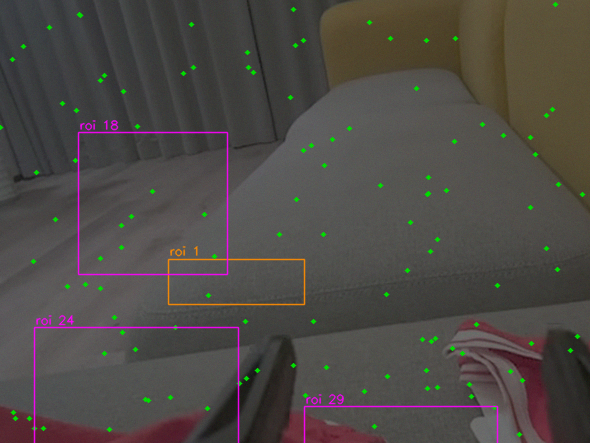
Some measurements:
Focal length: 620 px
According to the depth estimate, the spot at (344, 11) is 2.88 metres from the camera.
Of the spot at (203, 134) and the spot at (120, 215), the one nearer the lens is the spot at (120, 215).
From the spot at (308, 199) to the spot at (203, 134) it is 3.18 metres.
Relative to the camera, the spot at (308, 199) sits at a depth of 0.87 metres.
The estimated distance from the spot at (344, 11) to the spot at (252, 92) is 1.08 metres.
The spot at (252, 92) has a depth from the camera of 3.85 metres.
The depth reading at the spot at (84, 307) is 1.74 metres.
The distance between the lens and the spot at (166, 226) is 2.43 metres.
